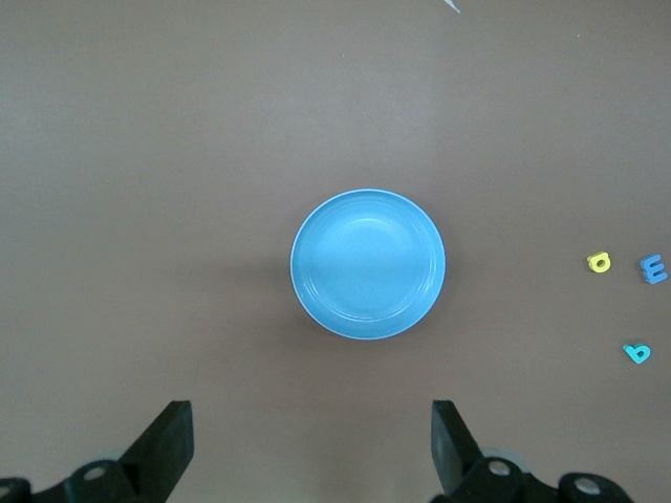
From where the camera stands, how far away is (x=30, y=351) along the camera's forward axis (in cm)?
57.5

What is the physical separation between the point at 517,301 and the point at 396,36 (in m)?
0.38

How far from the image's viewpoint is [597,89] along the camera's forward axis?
1.626ft

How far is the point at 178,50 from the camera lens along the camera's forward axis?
1.627 feet

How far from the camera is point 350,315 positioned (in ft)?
1.78

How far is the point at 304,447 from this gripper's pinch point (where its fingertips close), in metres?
0.48

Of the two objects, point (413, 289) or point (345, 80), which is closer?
point (345, 80)

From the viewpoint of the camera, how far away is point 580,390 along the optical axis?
1.871ft

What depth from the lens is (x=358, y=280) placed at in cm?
53.8

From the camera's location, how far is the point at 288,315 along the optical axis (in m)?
0.56

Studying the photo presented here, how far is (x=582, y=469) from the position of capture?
23.30 inches

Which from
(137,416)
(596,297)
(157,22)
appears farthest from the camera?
(137,416)

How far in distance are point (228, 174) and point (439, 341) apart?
361 mm

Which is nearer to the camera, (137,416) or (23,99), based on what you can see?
(23,99)

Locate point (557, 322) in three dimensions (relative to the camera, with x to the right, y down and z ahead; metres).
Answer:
(0.299, 0.091, 0.552)

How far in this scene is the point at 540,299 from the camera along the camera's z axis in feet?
1.79

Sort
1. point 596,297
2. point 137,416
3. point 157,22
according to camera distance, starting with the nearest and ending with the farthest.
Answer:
point 157,22 → point 596,297 → point 137,416

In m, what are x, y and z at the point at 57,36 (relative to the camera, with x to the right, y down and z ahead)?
(-0.346, -0.270, 0.496)

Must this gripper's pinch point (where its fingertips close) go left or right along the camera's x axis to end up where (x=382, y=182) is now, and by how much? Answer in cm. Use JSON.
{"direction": "right", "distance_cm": 6.6}

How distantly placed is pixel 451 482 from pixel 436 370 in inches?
18.26

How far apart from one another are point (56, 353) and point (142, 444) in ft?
1.90

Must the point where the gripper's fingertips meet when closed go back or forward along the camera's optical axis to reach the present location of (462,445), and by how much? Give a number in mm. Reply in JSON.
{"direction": "back", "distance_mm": 48}

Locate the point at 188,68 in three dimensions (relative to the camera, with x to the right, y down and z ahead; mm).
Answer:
(-186, -232, 499)

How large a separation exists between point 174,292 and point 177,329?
53 mm

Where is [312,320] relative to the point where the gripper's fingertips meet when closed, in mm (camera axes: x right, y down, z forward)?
(-25, 26, 393)

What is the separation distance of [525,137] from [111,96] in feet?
1.72
